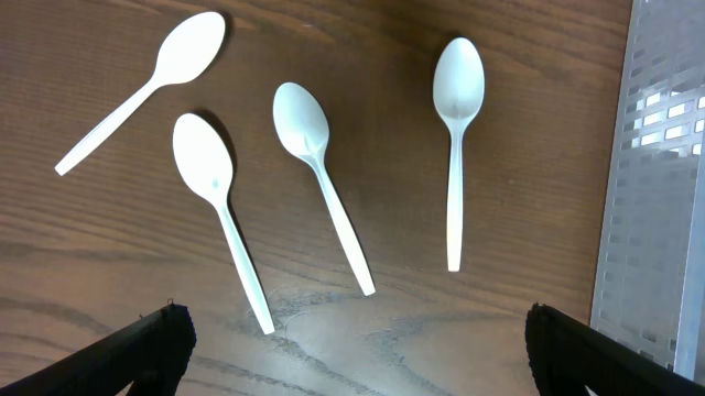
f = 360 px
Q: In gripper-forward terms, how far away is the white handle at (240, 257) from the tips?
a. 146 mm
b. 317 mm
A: a.
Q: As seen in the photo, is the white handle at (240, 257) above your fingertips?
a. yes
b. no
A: a.
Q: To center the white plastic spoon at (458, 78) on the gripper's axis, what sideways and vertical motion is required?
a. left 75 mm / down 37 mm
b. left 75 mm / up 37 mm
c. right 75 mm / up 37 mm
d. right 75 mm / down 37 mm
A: c.
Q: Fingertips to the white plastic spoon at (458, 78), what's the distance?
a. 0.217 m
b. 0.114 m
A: a.
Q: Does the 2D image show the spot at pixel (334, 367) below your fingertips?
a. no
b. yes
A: b.
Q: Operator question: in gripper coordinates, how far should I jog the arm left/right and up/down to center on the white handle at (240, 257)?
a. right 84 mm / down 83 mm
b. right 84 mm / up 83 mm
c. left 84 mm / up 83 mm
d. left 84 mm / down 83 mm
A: d.
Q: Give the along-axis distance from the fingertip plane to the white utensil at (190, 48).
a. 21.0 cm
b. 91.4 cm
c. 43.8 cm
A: a.
